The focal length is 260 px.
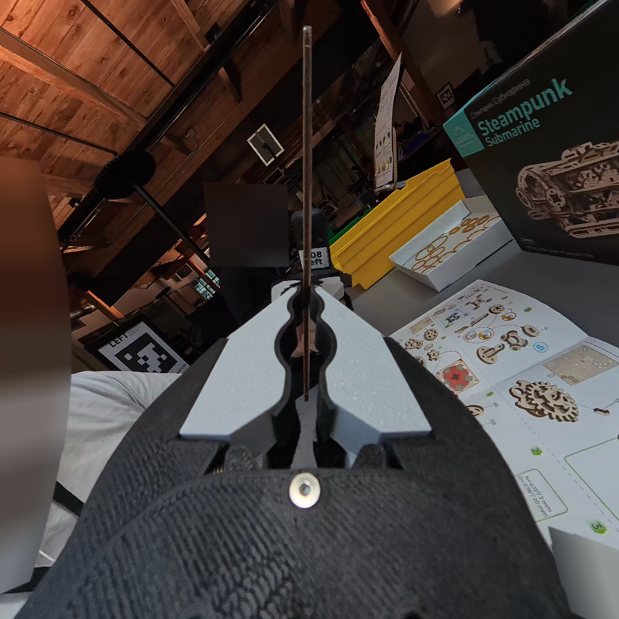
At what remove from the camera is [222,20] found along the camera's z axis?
3.234m

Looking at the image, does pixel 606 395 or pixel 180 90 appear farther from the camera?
pixel 180 90

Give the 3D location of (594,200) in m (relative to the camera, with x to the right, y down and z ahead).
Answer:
(0.203, -0.078, 0.185)

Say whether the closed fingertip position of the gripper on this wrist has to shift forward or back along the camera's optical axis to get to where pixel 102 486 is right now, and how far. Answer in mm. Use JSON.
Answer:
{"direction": "back", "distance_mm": 99}

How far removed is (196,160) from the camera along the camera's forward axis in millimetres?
4685

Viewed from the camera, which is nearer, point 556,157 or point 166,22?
point 556,157

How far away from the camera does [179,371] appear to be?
3.110 feet

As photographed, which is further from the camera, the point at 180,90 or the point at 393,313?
the point at 180,90

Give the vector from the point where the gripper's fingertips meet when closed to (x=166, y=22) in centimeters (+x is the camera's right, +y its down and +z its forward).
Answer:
(-151.5, -302.9, 260.2)

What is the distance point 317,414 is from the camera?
34.0cm

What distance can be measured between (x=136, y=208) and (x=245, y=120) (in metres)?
2.568

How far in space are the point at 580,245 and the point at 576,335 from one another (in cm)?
9.4

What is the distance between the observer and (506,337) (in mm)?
214

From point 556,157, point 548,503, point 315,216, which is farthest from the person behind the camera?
point 315,216

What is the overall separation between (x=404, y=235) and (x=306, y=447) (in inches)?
17.10

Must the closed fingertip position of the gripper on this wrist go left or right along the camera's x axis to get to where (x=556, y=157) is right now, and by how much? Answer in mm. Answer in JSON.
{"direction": "right", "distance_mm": 178}

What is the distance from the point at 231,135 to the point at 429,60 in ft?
11.623

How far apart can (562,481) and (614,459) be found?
26 millimetres

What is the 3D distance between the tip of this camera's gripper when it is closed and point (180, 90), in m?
4.272

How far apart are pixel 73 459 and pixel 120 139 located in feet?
15.511

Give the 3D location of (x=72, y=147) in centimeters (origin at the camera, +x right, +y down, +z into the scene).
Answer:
(-288.2, -196.9, 315.7)

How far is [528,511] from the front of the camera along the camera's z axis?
5.1cm

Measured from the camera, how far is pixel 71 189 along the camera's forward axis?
3.387m

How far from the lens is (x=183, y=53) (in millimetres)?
3187

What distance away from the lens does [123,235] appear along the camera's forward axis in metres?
4.941

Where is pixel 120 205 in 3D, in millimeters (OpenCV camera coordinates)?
(-3389, -1872, 4662)

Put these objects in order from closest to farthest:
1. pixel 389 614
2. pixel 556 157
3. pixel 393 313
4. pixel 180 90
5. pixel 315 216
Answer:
pixel 389 614
pixel 556 157
pixel 315 216
pixel 393 313
pixel 180 90
